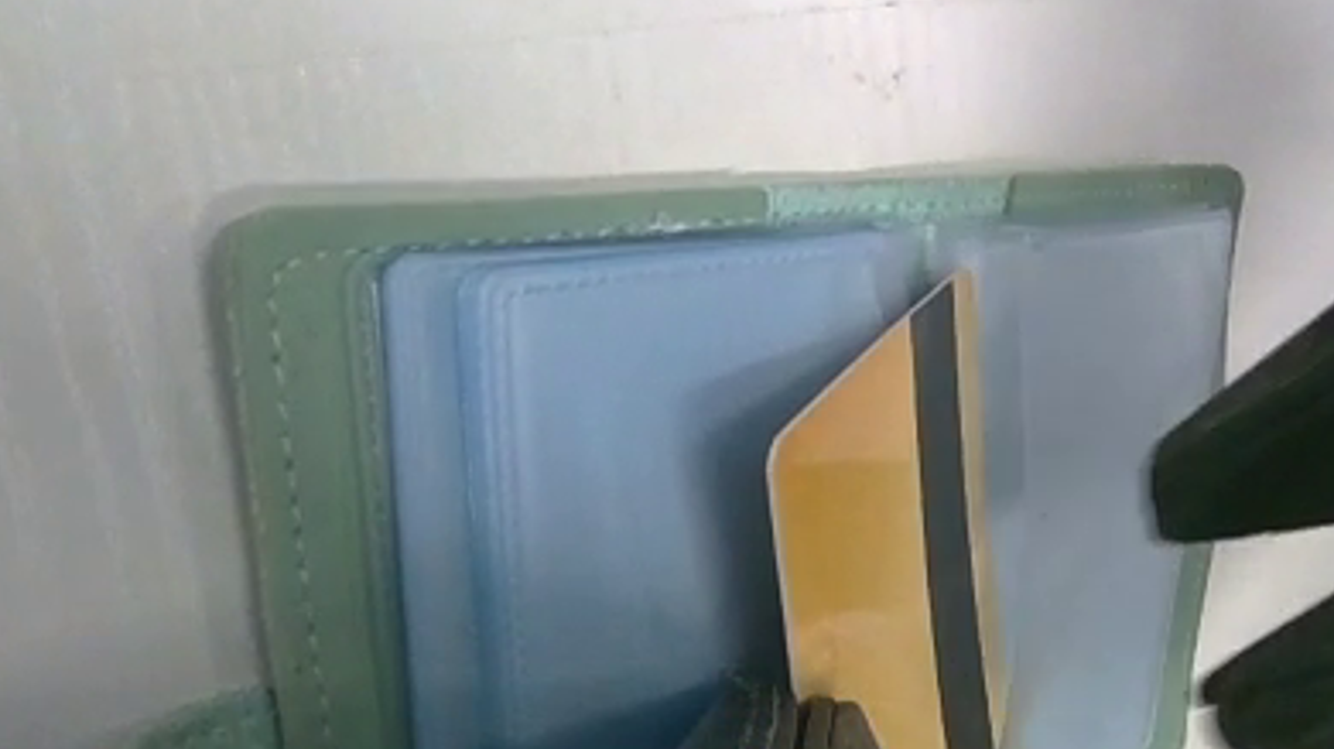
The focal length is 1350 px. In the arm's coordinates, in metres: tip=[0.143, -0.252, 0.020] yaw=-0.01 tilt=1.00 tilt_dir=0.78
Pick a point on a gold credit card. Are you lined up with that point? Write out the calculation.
Gold credit card: at (877, 470)
Where the gripper would land if lowered straight down: (725, 680)
Gap right in the picture ≈ 0.016 m
Gap up in the picture ≈ 0.023 m
Picture right, in the arm's axes = (cos(yaw), sin(yaw)) = (cos(-0.01), sin(-0.01)) = (1.000, -0.010)
Picture up, in the arm's axes = (-sin(yaw), cos(yaw)) = (0.010, 1.000)
Move = gap right × picture right + gap up × picture up = 0.016 × (1.000, -0.010) + 0.023 × (0.010, 1.000) = (0.016, 0.023) m
Target = tip + move = (0.143, -0.252) + (0.016, 0.023) = (0.159, -0.229) m
Length of the move = √(0.016² + 0.023²) = 0.028 m
Lined up (within 0.02 m)? 0.028 ≥ 0.02, so no
